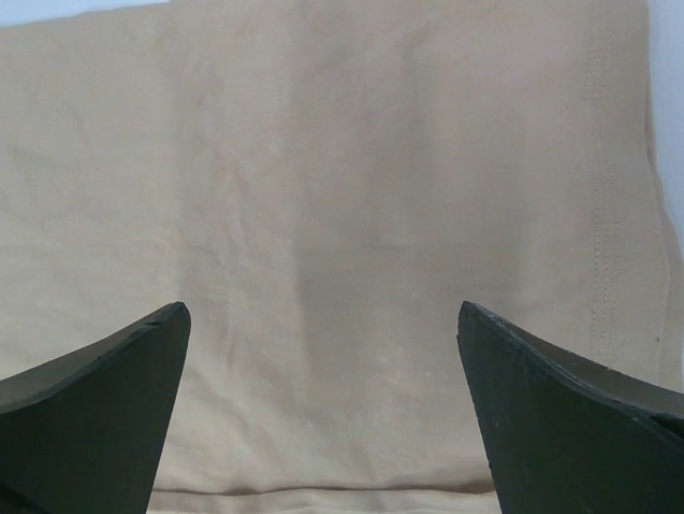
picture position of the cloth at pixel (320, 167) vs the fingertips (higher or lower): higher
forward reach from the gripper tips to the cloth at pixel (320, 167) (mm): 84
